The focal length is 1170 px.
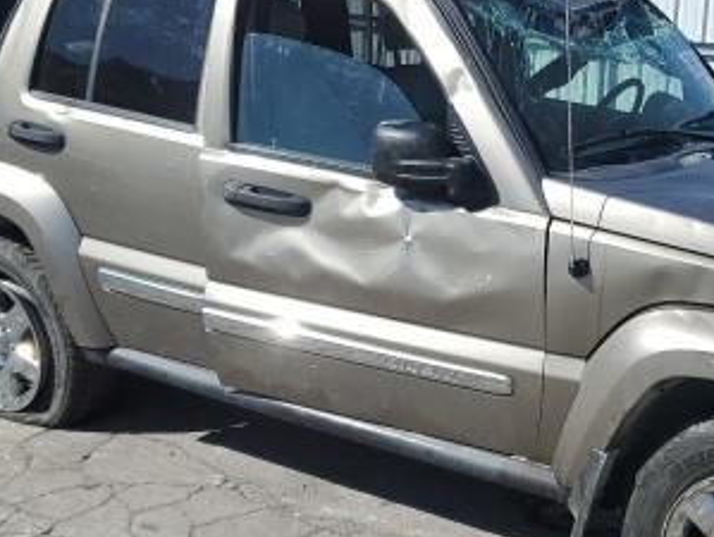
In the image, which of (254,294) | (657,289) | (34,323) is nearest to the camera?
(657,289)

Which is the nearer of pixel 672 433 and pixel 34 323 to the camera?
pixel 672 433

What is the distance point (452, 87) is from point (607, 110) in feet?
2.10

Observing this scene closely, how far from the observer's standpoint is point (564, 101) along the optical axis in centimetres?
362

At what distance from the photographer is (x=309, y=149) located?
3754mm

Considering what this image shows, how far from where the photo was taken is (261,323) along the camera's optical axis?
3.87m

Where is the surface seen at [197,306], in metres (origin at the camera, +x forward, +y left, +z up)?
(4.05, 0.53, -0.13)

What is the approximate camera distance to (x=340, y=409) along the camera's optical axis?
379 cm

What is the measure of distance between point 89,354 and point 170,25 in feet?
4.23

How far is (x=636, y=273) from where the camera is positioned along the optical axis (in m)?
3.13

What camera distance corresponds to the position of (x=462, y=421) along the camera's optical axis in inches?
139

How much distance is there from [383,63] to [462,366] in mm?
971

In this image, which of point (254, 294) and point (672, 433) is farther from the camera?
point (254, 294)

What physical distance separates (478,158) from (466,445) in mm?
877

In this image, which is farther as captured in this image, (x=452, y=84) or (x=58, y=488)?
(x=58, y=488)

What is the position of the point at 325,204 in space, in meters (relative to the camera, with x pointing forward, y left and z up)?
(3.67, 0.09, 0.20)

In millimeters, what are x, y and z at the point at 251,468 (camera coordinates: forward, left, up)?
(4513, 394, -763)

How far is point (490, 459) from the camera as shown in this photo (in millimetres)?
3504

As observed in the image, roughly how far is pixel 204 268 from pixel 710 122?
1845 millimetres

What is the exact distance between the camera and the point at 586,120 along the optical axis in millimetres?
3643

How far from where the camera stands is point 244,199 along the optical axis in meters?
3.83

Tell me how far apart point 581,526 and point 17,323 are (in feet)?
8.35

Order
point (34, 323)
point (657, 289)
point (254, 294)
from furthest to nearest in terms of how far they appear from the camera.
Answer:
point (34, 323) → point (254, 294) → point (657, 289)
